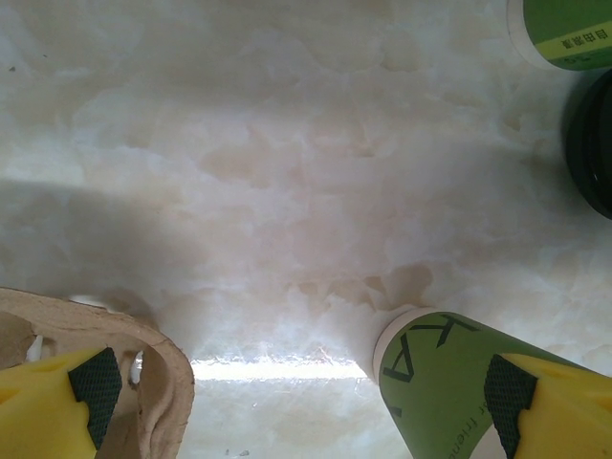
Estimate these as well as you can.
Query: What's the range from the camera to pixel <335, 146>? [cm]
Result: About 19.0 cm.
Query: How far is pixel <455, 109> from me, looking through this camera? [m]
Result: About 0.198 m.
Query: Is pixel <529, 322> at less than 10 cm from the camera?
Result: No.
